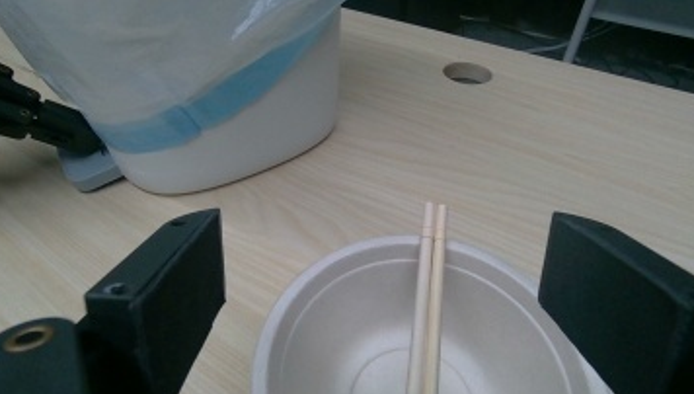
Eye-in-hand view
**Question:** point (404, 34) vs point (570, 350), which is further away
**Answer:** Point (404, 34)

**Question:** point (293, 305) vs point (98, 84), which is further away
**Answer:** Point (98, 84)

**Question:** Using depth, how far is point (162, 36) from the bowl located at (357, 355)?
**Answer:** 18.4 centimetres

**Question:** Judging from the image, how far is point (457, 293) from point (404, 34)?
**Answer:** 38.4 centimetres

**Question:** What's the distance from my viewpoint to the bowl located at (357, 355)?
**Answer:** 20.9 centimetres

